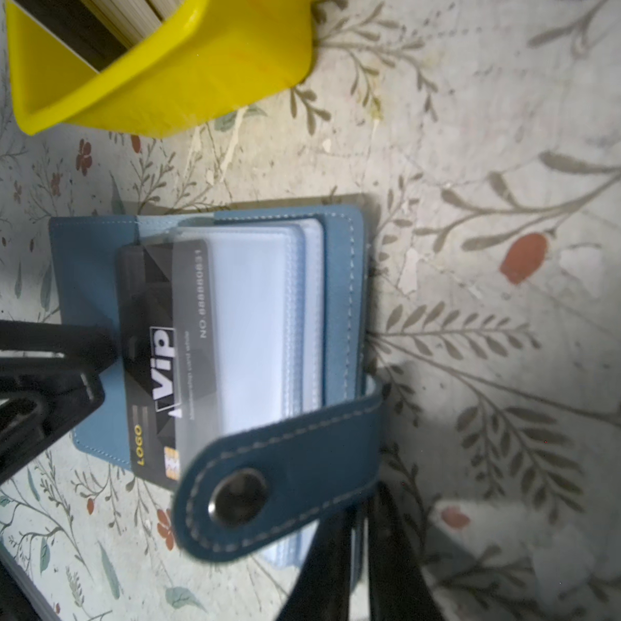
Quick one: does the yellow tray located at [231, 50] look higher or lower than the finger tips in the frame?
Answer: higher
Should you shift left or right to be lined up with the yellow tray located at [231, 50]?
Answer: left
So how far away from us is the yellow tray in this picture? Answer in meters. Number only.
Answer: 0.077
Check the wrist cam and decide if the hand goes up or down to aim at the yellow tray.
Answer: up
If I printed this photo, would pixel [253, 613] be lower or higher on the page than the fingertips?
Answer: lower
